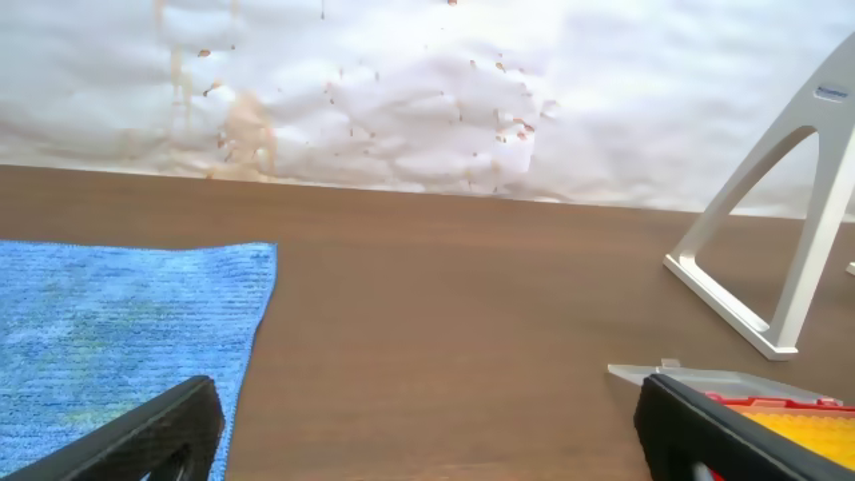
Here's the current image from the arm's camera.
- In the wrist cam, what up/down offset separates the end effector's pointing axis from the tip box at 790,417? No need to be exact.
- Down 5 inches
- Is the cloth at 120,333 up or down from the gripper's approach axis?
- Down
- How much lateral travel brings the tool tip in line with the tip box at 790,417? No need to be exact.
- Right 8 inches
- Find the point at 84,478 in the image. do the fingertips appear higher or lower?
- Higher
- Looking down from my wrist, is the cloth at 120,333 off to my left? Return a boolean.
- True
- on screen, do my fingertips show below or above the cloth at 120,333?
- Below
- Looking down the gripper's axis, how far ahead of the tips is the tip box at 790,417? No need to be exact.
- Approx. 5 inches
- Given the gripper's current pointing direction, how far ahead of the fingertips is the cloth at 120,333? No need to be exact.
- Approx. 7 inches
